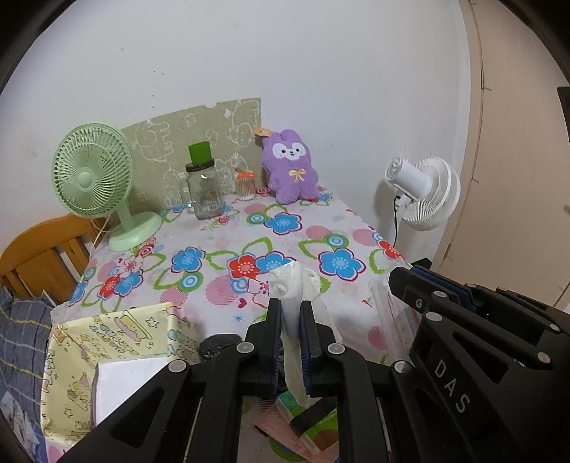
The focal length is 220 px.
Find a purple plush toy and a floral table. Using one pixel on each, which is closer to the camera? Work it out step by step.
Purple plush toy: pixel (290, 165), depth ≈ 53.5 cm
Floral table: pixel (221, 228), depth ≈ 48.3 cm
Comparison: 48.3 < 53.5
Closer: floral table
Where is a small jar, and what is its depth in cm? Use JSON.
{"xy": [245, 185], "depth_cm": 56.9}
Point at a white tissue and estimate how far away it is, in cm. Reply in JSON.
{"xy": [293, 285], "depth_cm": 11.9}
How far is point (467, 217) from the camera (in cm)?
89.5
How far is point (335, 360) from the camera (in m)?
0.072
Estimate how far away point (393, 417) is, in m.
0.050
